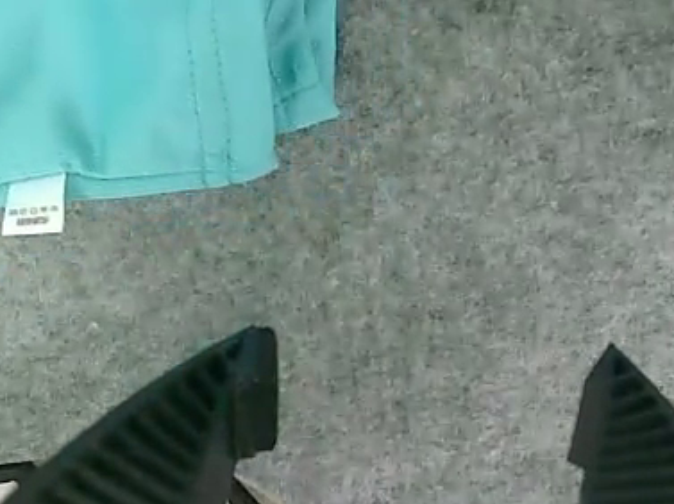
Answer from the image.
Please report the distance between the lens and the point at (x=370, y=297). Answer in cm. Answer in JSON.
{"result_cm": 23.8}
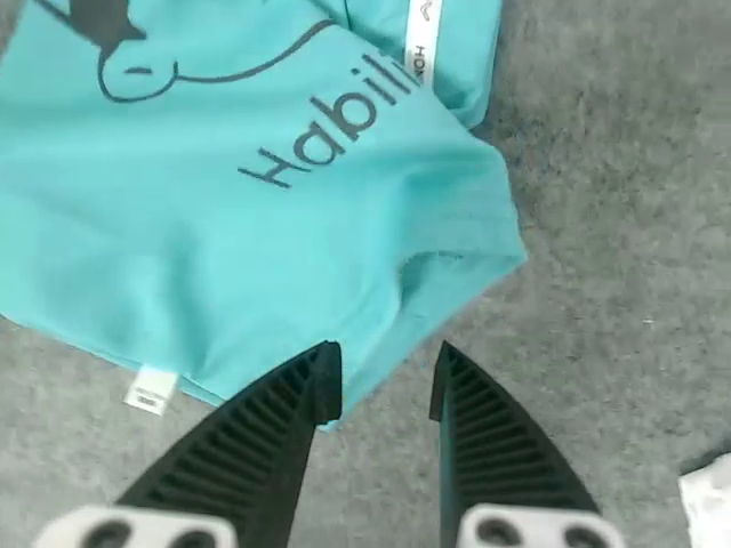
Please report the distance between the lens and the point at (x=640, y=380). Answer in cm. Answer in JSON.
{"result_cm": 22.4}
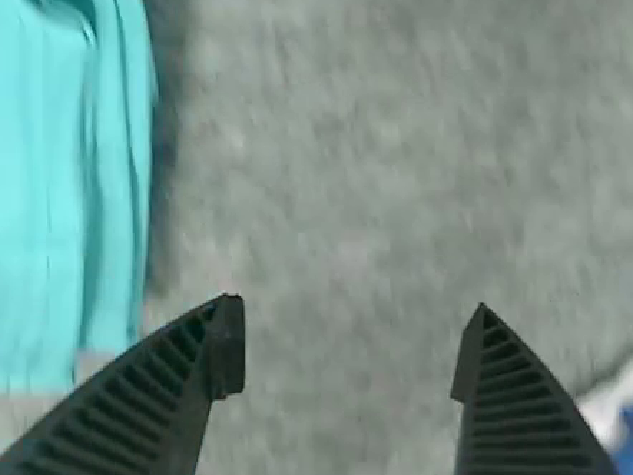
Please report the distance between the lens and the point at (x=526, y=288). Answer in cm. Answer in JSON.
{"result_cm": 22.9}
